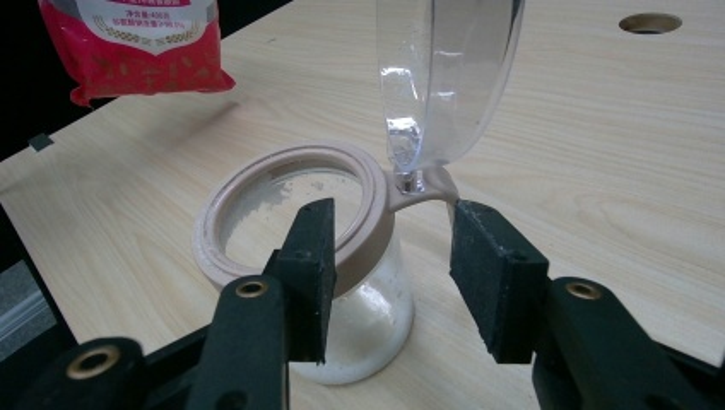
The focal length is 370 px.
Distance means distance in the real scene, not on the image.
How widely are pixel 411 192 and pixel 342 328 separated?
6.5 centimetres

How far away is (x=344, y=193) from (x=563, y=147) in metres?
0.188

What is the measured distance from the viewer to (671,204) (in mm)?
215

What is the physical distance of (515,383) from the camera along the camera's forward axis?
16.7 centimetres

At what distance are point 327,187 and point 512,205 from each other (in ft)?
0.436

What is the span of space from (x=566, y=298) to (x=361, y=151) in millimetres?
106

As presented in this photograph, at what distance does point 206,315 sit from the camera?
0.230m

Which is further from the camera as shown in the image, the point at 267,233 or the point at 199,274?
the point at 199,274

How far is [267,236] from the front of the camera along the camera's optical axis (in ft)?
0.541

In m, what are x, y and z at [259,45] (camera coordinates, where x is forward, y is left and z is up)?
(0.544, 0.151, 0.234)

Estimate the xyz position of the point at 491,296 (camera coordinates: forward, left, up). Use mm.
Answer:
(78, -27, -19)

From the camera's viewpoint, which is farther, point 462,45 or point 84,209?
point 84,209

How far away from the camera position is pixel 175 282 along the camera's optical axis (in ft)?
0.834

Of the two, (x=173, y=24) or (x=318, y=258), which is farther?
(x=173, y=24)

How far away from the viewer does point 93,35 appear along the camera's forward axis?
0.317 m

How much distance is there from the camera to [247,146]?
35.6cm

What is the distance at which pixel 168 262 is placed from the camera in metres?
0.269

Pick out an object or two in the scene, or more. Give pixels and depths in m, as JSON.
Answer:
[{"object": "lid", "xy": [448, 77], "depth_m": 0.083}]
